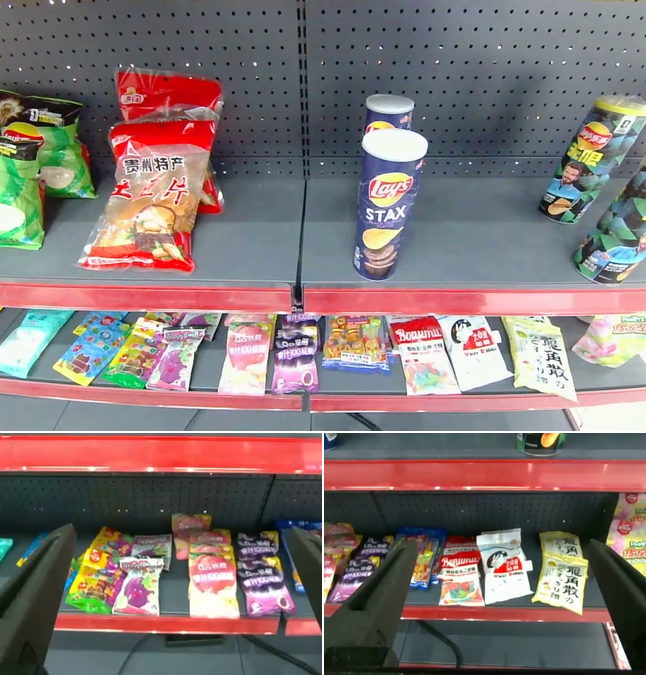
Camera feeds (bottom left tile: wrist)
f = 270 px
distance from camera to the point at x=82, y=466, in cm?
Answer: Around 33.0 centimetres.
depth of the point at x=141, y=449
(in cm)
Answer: Around 32.1 centimetres.
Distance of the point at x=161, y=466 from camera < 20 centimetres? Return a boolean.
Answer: False
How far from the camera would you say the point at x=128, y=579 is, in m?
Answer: Around 0.659 metres.
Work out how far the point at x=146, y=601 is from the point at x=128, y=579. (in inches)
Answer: Around 2.7 inches.
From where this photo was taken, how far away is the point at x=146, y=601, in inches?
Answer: Around 24.8 inches.
